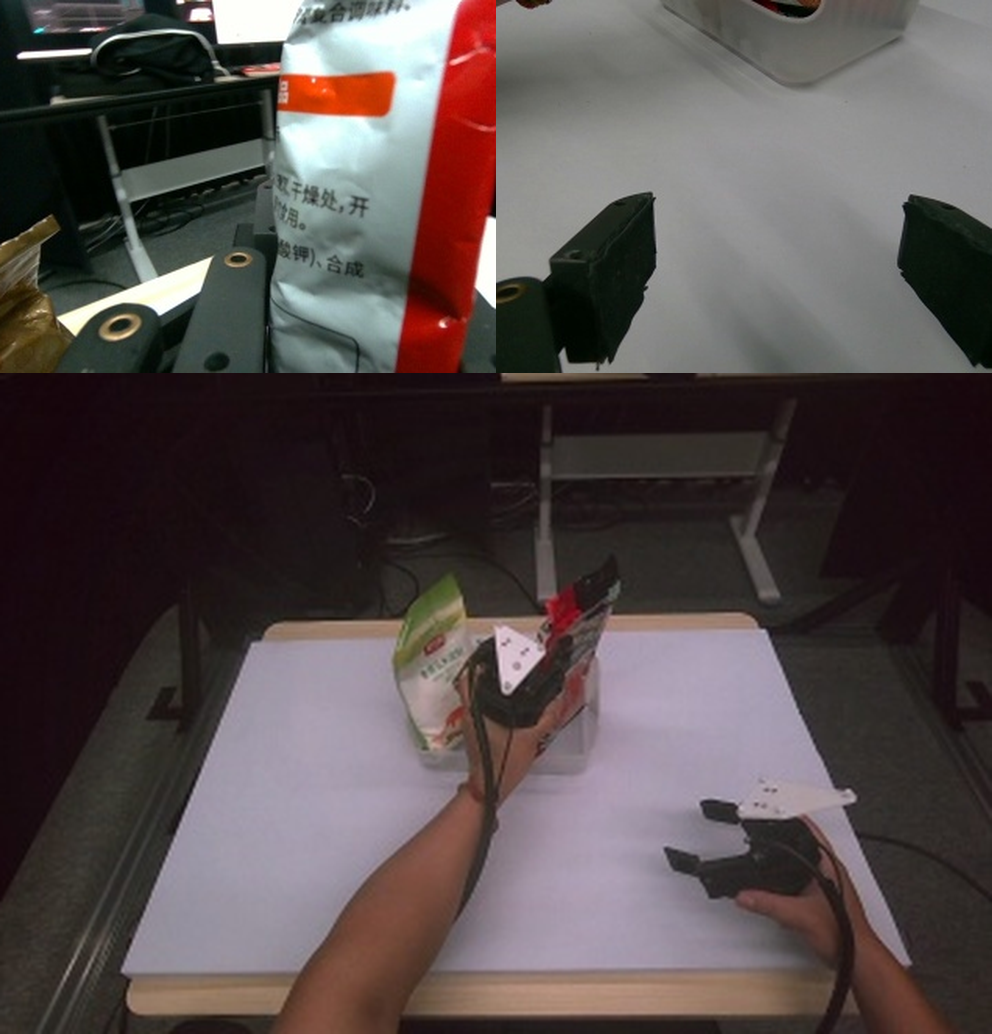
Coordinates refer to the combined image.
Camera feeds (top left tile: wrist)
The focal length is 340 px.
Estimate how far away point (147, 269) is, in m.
1.379
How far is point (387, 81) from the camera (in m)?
0.057
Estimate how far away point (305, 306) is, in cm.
6.9
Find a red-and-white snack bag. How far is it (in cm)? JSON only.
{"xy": [389, 192], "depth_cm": 5.8}
